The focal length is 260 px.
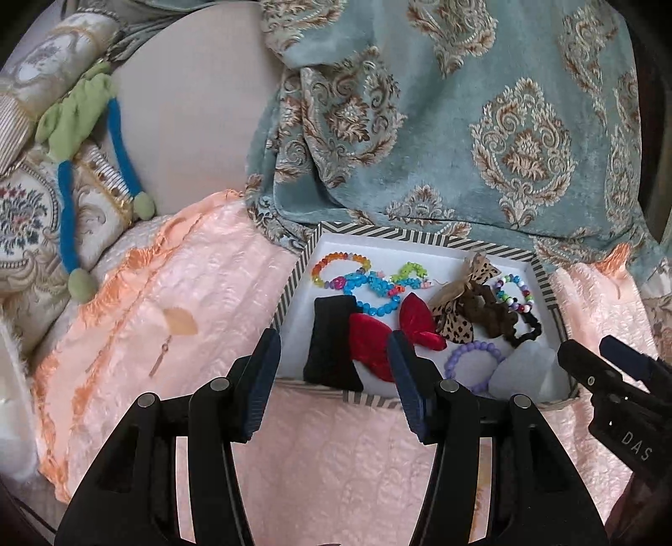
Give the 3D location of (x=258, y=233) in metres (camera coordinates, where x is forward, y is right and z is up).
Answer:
(0.408, -0.121, 0.068)

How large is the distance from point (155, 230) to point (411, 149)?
56.4 cm

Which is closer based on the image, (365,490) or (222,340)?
(365,490)

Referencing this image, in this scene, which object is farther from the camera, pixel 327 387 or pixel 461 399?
pixel 327 387

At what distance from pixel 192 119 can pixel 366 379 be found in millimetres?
569

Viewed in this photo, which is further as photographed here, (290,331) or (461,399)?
(290,331)

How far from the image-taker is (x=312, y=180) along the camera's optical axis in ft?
1.308

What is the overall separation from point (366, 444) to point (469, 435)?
168 millimetres

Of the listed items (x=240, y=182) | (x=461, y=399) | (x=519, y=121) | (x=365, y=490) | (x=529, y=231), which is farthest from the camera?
(x=240, y=182)

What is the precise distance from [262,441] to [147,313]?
9.55 inches

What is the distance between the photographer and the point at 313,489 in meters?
0.157

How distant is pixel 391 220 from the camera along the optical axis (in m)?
0.383

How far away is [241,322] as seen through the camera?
0.871ft

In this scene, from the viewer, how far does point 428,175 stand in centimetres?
36.8

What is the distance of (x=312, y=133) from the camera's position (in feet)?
1.107

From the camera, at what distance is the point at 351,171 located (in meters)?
0.403

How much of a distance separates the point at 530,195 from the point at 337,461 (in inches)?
18.41

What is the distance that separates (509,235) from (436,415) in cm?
40.9

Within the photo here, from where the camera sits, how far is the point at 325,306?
10.36 inches

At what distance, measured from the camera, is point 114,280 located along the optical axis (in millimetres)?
312

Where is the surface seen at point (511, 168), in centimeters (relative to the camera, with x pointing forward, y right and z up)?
(32.2, 29.2, 17.5)

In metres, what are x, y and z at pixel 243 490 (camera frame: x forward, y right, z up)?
(0.151, -0.075, -0.180)

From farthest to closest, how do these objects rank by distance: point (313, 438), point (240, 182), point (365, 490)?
1. point (240, 182)
2. point (313, 438)
3. point (365, 490)
